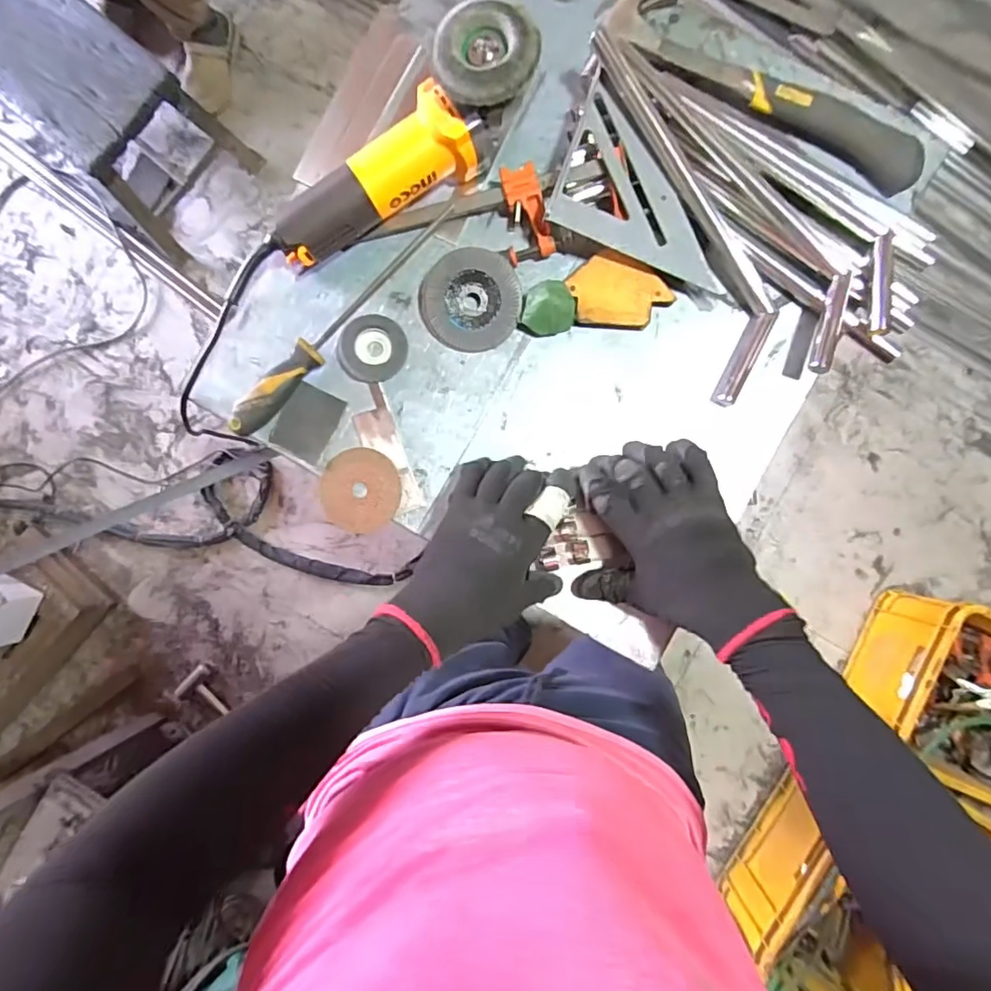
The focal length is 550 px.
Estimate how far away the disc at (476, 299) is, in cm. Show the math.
Edge pixels: (470, 246), (470, 353)
Physical size ≈ 10.5 cm
Apparent size = 353 − 246 = 107 px
Depth = focal length × physical size / apparent size = 550 × 10.5 / 107 = 54.0 cm
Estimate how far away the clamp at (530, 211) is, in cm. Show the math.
Edge pixels: (515, 168), (542, 259)
Physical size ≈ 9.2 cm
Apparent size = √((542 − 515)² + (259 − 168)²) = 95 px
Depth = focal length × physical size / apparent size = 550 × 9.2 / 95 = 53.3 cm
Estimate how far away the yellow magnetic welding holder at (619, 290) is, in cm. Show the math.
Edge pixels: (568, 288), (672, 289)
Physical size ≈ 10.0 cm
Apparent size = √((672 − 568)² + (289 − 288)²) = 104 px
Depth = focal length × physical size / apparent size = 550 × 10.0 / 104 = 52.9 cm
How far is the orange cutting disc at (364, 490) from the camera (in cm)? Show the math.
Edge pixels: (359, 446), (359, 534)
Physical size ≈ 8.8 cm
Apparent size = 534 − 446 = 88 px
Depth = focal length × physical size / apparent size = 550 × 8.8 / 88 = 55.0 cm
